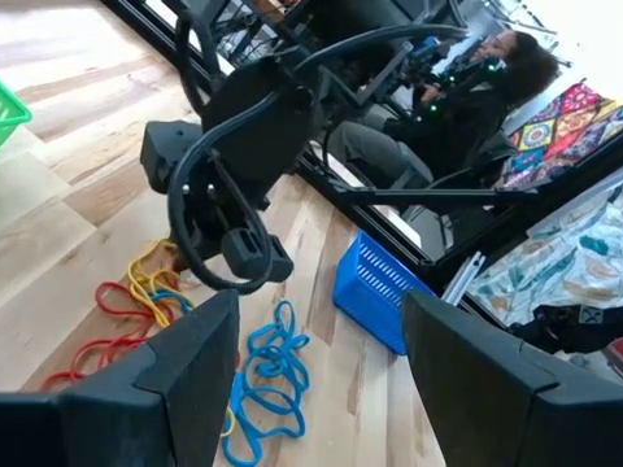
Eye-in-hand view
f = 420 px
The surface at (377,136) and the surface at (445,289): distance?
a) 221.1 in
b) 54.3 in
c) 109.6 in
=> b)
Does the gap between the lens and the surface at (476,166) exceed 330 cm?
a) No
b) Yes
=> a)
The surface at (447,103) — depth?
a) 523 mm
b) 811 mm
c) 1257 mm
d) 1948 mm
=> d)
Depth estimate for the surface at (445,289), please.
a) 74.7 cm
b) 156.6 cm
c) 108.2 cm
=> a)
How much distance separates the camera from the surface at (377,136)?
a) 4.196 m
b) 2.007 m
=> b)
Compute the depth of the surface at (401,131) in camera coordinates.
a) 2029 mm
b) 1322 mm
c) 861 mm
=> a)
